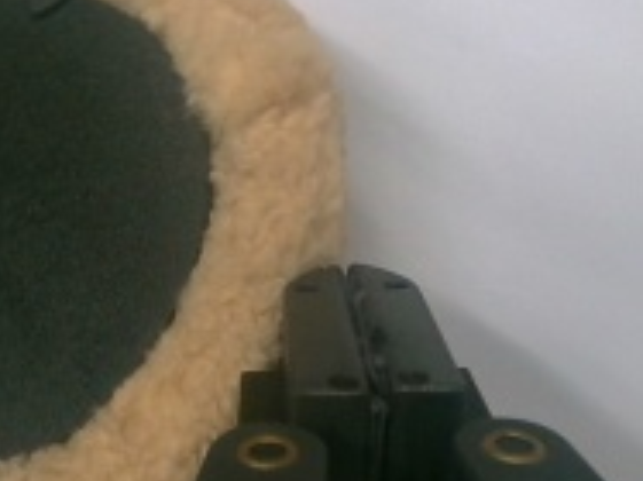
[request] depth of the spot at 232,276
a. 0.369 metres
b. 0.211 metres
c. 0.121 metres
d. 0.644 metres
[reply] c. 0.121 metres
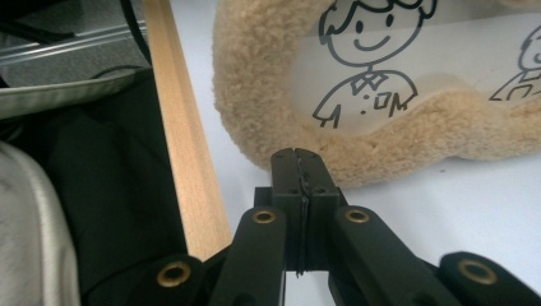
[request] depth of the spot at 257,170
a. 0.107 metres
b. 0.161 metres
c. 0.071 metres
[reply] b. 0.161 metres
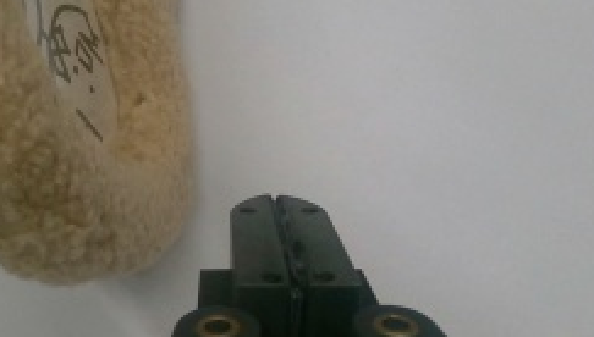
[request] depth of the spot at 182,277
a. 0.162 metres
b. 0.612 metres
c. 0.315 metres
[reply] a. 0.162 metres
